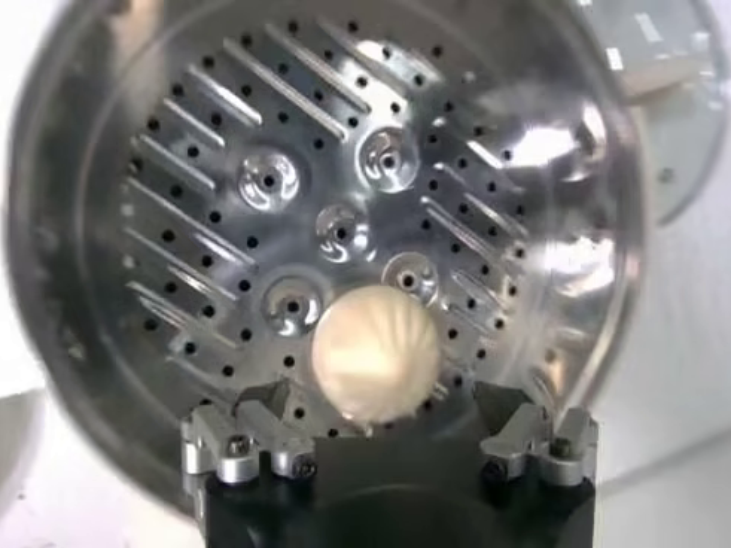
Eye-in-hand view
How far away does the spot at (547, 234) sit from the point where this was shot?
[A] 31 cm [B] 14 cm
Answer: A
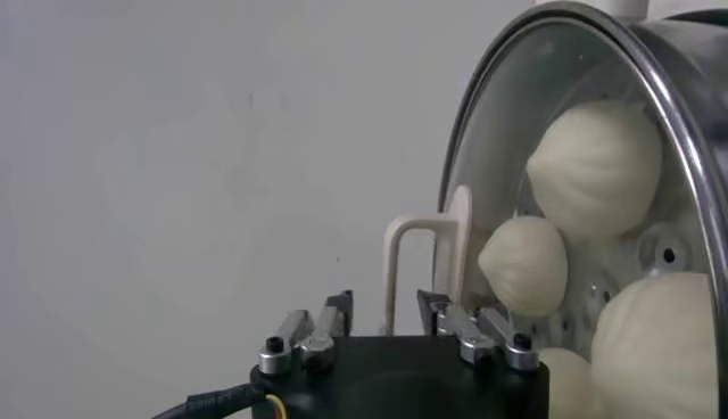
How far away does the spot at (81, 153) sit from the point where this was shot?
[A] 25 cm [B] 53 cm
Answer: B
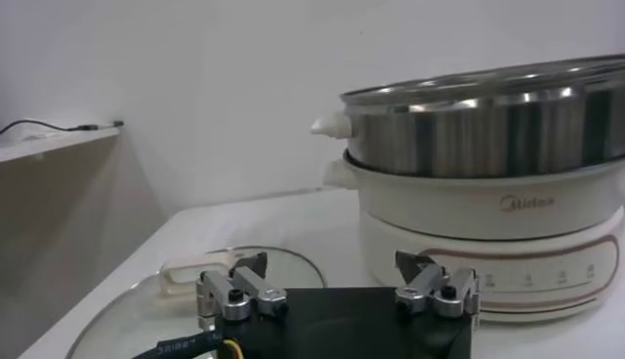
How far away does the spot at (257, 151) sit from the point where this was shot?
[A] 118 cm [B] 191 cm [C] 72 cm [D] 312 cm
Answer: C
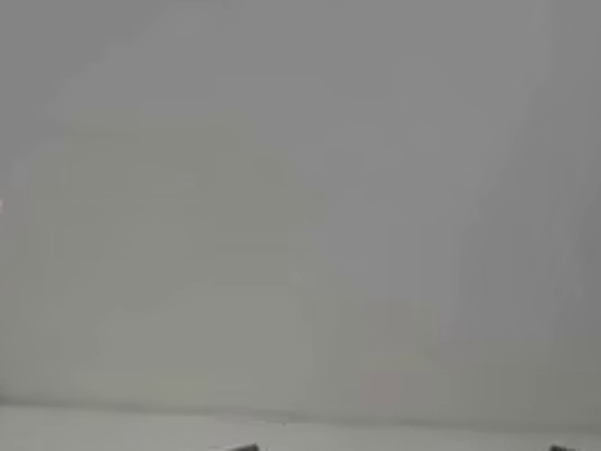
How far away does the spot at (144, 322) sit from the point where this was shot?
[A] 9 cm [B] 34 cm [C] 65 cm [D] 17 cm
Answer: C
